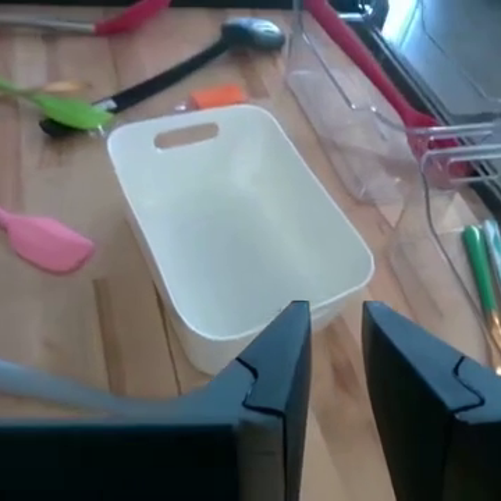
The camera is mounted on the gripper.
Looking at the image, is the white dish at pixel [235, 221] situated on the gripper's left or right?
left

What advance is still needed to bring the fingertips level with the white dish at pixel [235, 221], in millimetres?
300 mm

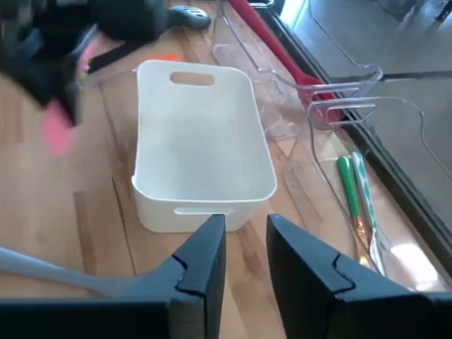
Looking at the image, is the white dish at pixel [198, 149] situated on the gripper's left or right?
left

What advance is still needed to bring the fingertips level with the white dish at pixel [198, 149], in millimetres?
311 mm

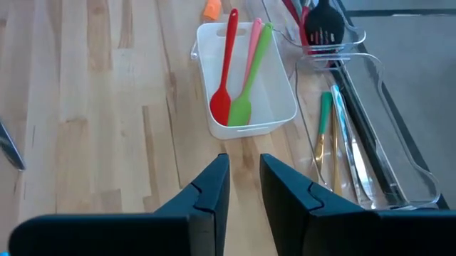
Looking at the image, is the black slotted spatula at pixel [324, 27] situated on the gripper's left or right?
right

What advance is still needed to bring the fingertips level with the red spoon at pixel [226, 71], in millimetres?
317 mm

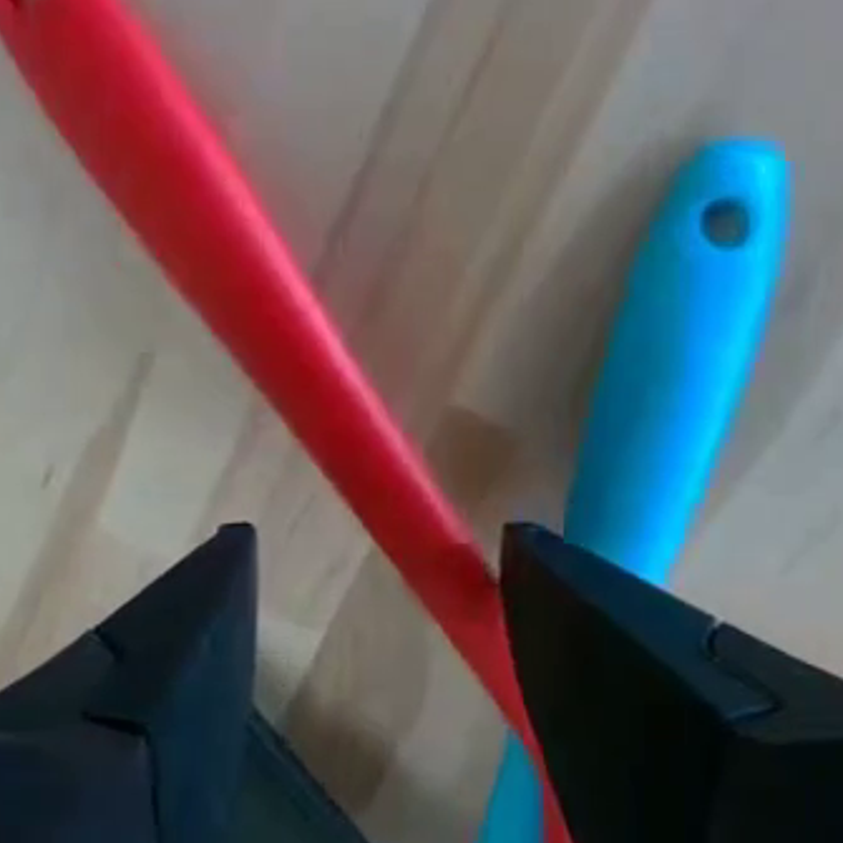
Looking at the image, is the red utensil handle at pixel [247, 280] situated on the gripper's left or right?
left

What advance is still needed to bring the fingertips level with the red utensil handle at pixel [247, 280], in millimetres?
13 mm

